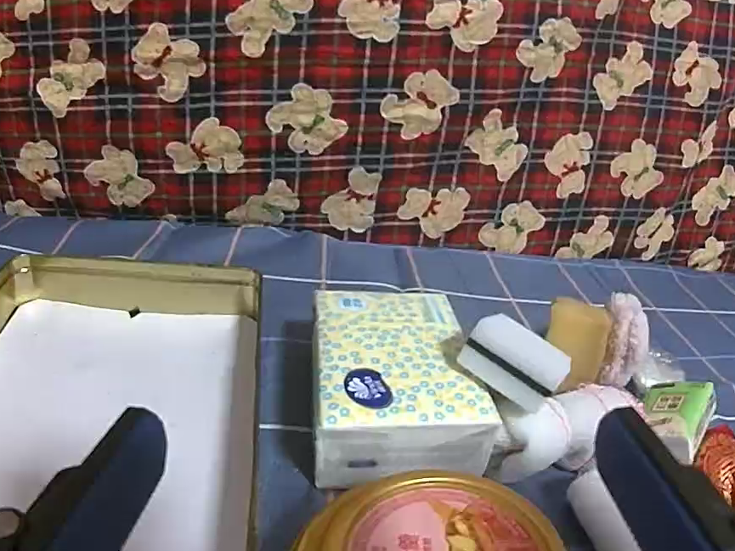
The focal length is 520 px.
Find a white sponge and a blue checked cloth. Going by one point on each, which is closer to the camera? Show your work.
White sponge: at (522, 367), depth: about 25.3 cm
Blue checked cloth: at (716, 333), depth: about 46.9 cm
Compare the depths: 25.3 < 46.9
Closer to the camera: white sponge
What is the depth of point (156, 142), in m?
0.458
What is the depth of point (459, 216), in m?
0.559
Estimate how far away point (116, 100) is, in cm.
43.0
